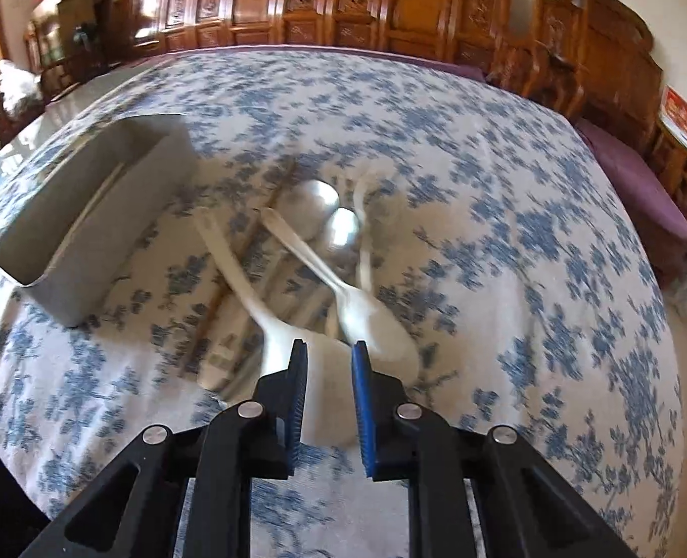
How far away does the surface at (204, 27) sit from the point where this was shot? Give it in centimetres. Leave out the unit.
102.1
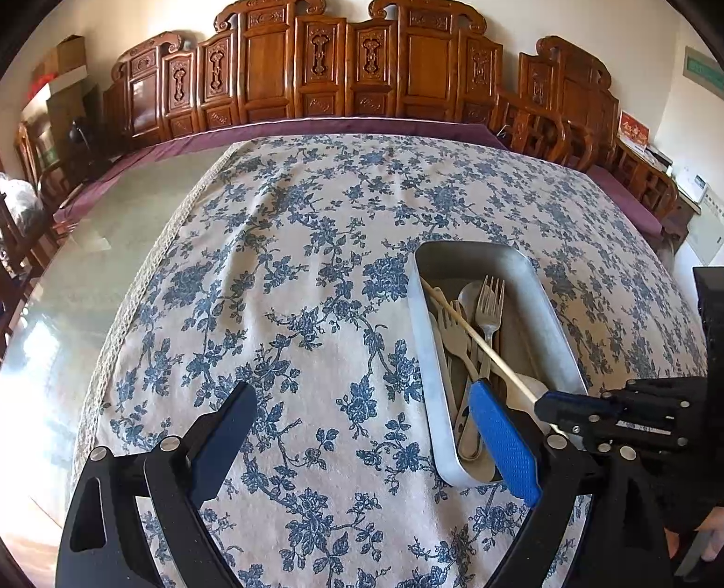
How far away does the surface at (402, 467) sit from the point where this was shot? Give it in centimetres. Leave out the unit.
18.2
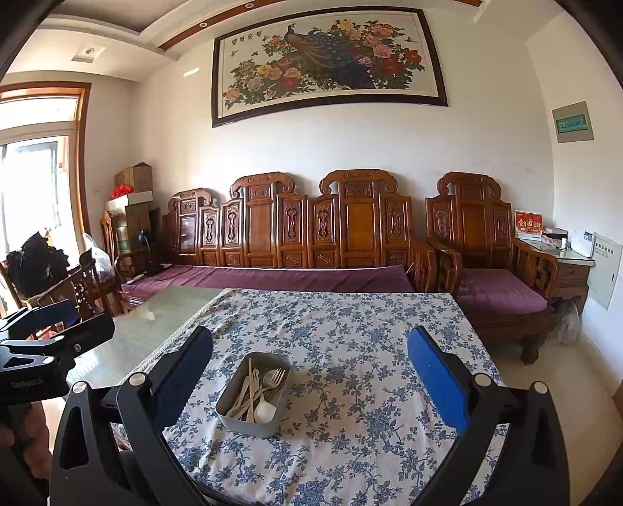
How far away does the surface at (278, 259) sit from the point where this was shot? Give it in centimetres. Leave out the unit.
170.3
